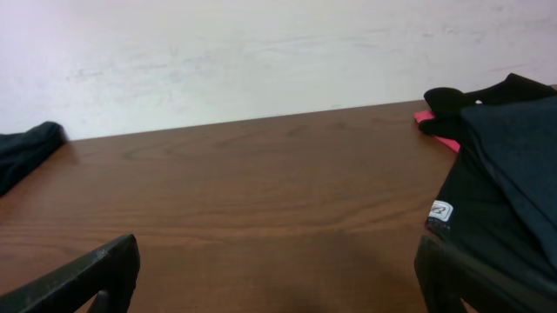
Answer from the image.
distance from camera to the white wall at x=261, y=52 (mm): 552
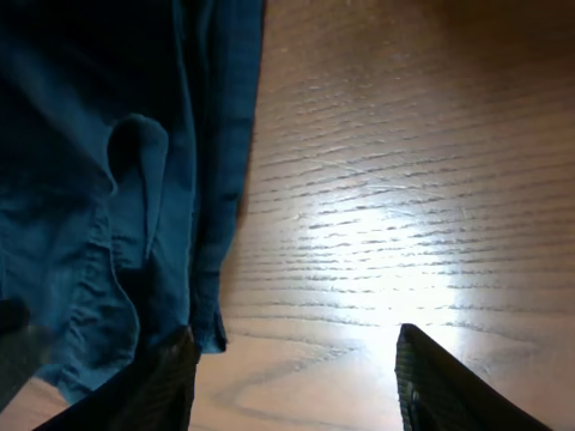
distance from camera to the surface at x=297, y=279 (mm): 197
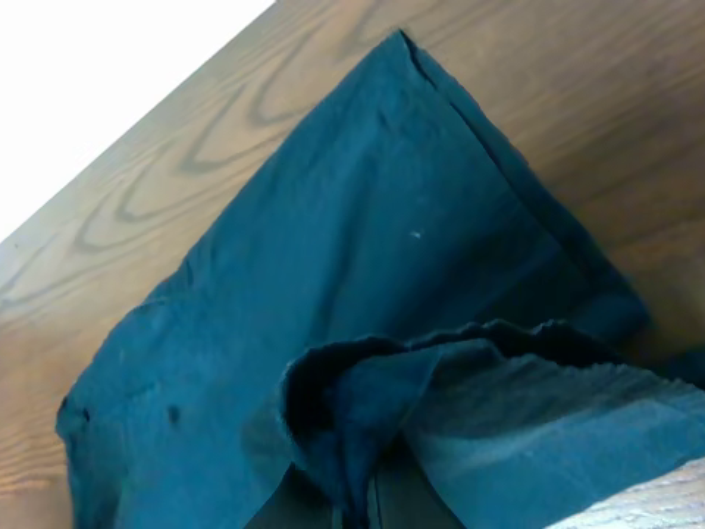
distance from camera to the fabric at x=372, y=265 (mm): 269
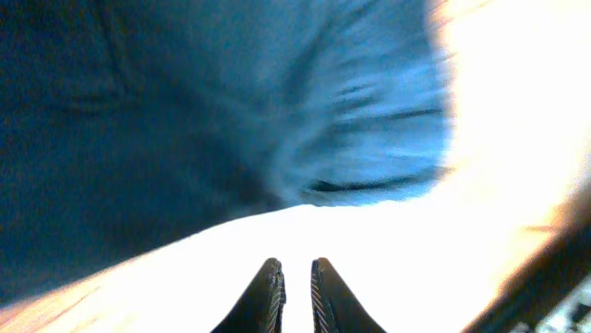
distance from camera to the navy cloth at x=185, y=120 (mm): 112
